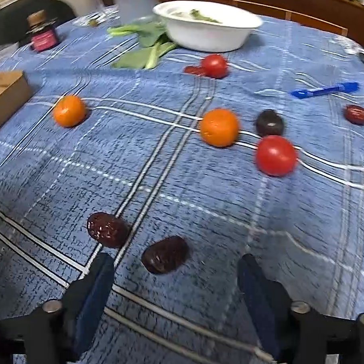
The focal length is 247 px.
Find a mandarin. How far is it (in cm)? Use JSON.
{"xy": [218, 127], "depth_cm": 17.7}
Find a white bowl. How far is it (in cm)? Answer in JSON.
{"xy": [207, 27], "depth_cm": 24.4}
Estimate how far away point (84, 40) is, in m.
0.388
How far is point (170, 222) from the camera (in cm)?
15.7
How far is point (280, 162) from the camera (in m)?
0.155
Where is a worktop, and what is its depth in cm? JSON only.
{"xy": [359, 237], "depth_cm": 13.5}
